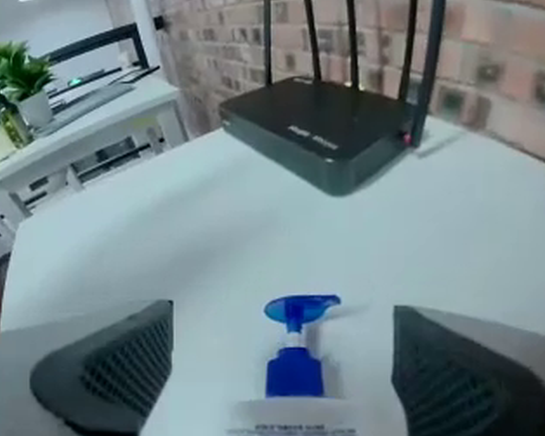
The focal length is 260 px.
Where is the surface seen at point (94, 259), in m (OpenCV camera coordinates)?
(-0.183, 0.048, 0.246)

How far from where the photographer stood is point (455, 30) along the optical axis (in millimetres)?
245

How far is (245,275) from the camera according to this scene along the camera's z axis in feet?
0.696

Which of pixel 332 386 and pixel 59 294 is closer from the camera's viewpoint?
pixel 332 386

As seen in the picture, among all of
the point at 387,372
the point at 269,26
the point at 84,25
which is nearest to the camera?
the point at 387,372

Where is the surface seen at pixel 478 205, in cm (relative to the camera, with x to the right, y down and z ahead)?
(20.0, -0.6, 21.6)

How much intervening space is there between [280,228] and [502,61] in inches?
13.31

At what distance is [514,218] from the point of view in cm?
19.7

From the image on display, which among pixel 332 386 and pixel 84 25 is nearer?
pixel 332 386

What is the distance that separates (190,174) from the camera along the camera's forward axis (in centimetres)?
32.4

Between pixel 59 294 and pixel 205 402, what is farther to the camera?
pixel 59 294

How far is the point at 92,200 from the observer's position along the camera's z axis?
0.318 m

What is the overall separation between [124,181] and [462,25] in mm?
505

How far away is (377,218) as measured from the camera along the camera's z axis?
9.07 inches

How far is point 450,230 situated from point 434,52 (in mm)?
167

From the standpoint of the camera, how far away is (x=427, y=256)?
0.195m

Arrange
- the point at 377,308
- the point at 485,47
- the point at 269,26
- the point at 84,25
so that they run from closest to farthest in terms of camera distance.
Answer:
the point at 377,308 < the point at 485,47 < the point at 269,26 < the point at 84,25

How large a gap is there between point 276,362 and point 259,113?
0.281 metres

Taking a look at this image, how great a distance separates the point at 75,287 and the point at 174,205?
13.3 centimetres

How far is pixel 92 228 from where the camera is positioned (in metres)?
0.279

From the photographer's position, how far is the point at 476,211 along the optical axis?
0.700 feet

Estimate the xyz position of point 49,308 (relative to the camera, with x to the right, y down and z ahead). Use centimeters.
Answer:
(-21.3, 9.4, 20.9)

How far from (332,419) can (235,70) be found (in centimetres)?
93.8
